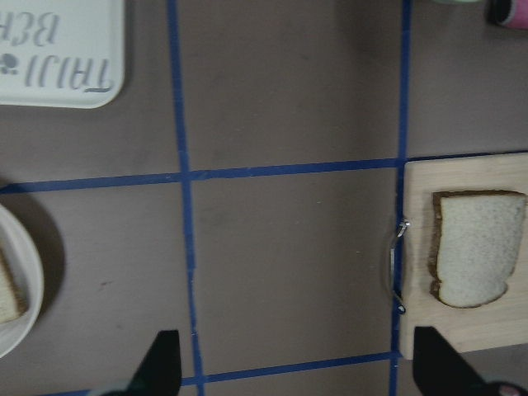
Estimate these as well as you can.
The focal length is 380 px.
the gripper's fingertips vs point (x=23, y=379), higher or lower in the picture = higher
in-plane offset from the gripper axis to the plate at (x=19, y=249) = left by 26.6 cm, down by 2.1 cm
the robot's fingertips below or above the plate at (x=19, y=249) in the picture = below
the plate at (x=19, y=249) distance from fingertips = 35.4 cm
